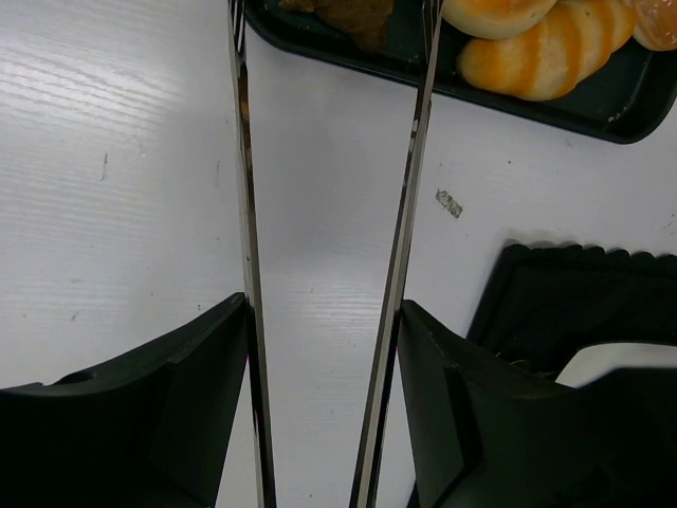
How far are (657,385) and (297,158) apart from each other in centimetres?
26.2

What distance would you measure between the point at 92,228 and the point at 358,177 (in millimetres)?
176

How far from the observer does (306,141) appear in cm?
27.6

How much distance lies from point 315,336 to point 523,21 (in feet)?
0.831

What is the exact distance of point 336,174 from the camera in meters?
0.290

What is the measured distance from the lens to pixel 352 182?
0.296 metres

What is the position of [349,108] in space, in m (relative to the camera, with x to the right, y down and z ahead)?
(0.007, -0.099, 0.276)

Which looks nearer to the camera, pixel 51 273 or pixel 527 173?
pixel 51 273

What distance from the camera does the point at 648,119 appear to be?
1.088 ft

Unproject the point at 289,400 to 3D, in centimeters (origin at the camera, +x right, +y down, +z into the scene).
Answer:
(-4.2, 12.1, 35.2)

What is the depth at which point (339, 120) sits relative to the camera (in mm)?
277

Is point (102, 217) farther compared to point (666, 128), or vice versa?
point (666, 128)

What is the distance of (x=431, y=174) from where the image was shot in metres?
0.312

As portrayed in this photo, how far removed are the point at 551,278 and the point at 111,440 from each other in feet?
1.288

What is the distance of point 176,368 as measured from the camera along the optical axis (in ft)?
0.273

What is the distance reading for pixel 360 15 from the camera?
227mm

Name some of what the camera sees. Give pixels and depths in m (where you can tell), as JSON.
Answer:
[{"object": "golden roll", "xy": [540, 58], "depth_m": 0.265}, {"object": "bread", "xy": [355, 13]}]

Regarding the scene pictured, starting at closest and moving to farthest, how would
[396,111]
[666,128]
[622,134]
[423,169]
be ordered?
[396,111], [423,169], [622,134], [666,128]
